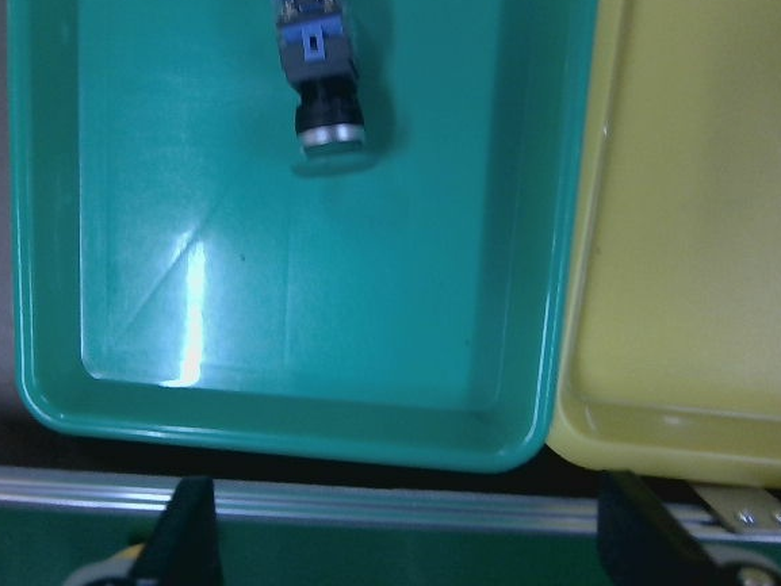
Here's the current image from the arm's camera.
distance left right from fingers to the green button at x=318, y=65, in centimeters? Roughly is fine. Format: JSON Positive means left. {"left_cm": 3}
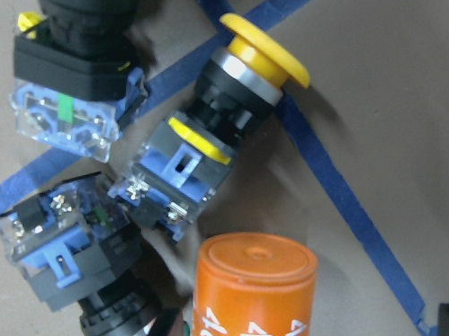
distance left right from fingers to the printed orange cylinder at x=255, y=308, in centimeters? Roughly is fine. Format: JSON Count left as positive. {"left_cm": 2}
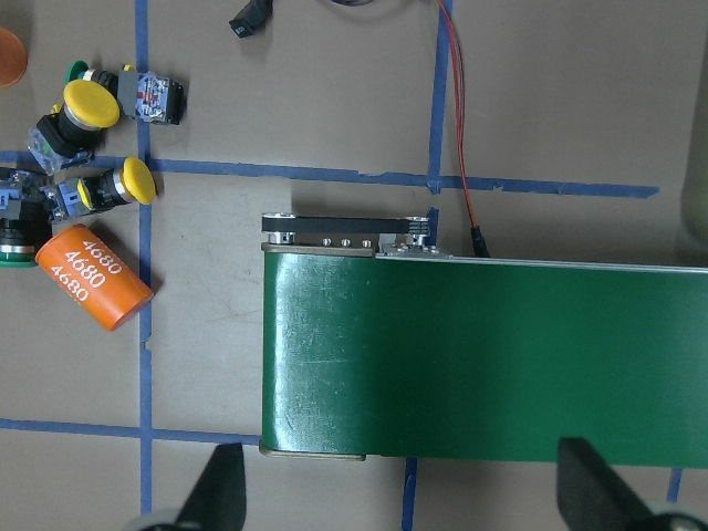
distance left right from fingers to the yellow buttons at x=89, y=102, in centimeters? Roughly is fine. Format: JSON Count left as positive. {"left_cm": 21}
